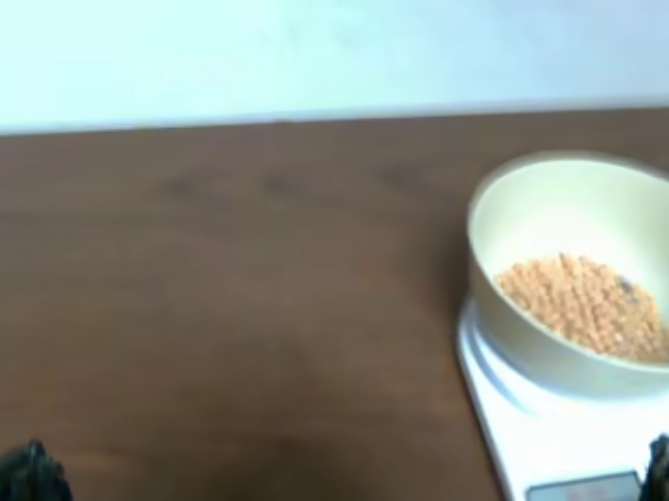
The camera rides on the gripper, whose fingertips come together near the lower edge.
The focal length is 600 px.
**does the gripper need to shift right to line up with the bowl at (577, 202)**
yes

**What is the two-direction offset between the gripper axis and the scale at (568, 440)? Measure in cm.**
right: 12.0 centimetres / down: 16.1 centimetres

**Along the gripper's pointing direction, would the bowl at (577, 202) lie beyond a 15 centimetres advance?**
yes

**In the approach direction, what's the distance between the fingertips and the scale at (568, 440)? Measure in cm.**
roughly 19.3 centimetres

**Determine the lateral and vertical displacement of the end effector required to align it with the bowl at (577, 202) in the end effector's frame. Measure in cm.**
right: 14.8 centimetres / down: 6.1 centimetres

